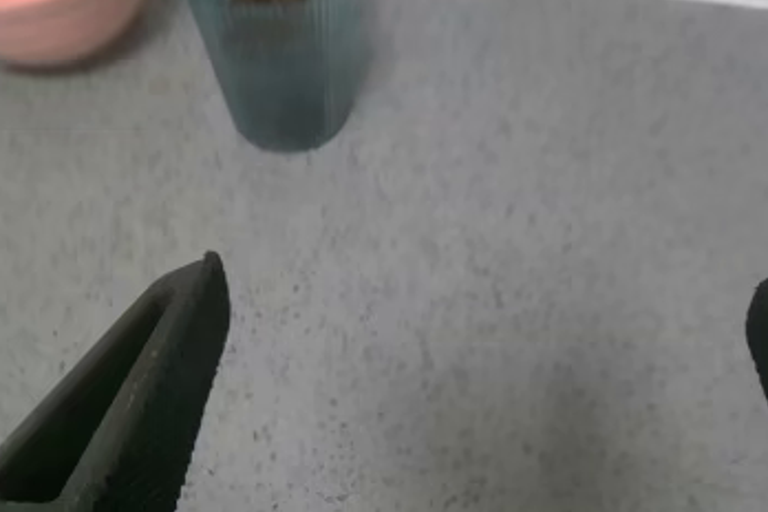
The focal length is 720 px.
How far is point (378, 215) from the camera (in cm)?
39.8
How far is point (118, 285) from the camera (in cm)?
36.9
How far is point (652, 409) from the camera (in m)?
0.350
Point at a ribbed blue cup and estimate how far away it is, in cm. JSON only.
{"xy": [281, 47], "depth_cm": 35.2}
